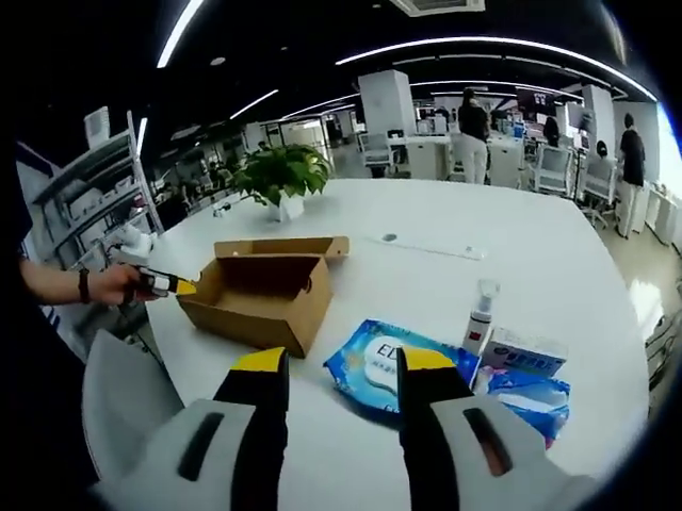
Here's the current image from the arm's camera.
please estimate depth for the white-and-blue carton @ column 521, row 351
17.9 centimeters
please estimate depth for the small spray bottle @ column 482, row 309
21.2 centimeters
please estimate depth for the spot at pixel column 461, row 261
44.6 centimeters
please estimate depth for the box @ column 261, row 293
48.0 centimeters
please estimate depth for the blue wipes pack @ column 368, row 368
24.3 centimeters
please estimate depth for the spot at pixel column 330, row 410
23.5 centimeters
